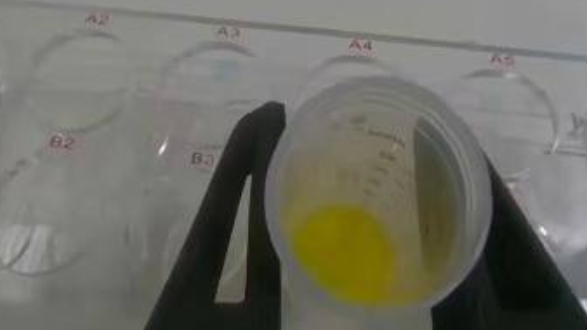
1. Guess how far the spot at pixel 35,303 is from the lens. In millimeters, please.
200mm
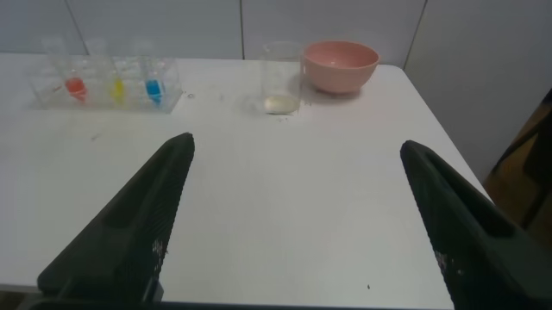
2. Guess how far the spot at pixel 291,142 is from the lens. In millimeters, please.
448mm
